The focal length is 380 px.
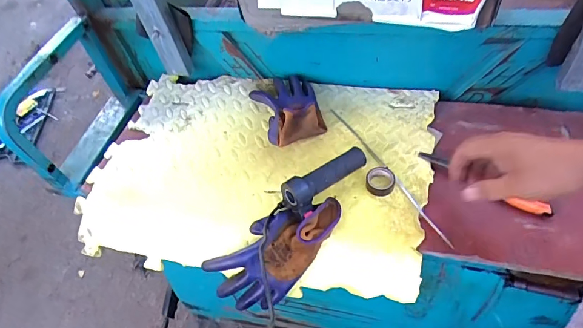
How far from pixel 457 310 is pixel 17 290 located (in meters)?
1.436

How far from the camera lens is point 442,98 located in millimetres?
710

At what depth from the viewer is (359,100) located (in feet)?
2.335

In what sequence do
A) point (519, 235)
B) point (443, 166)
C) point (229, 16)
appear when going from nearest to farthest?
point (519, 235) → point (443, 166) → point (229, 16)

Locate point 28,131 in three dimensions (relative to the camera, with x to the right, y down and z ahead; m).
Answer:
(-1.265, -0.156, 1.846)

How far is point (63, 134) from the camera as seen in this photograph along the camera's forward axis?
1.812 m

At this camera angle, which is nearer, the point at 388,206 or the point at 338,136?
the point at 388,206

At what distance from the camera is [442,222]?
22.53 inches

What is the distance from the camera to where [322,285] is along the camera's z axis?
1.875 feet

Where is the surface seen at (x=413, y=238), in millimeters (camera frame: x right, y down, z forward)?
(174, 107, 546)

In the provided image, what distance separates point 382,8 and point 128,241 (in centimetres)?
55.6

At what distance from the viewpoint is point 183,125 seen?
0.740m

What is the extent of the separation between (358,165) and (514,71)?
31.2 centimetres

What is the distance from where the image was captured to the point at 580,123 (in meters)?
0.628

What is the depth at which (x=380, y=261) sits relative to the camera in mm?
554

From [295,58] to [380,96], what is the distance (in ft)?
0.574

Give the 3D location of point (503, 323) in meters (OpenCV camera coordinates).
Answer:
(0.340, 0.255, 0.613)

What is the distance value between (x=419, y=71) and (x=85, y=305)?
1300 mm

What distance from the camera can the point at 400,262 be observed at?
0.548m

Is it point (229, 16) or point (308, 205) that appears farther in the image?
point (229, 16)

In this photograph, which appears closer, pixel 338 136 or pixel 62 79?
pixel 338 136

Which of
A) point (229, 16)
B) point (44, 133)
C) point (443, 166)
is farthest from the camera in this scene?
point (44, 133)

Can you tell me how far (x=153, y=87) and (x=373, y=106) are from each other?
471 millimetres
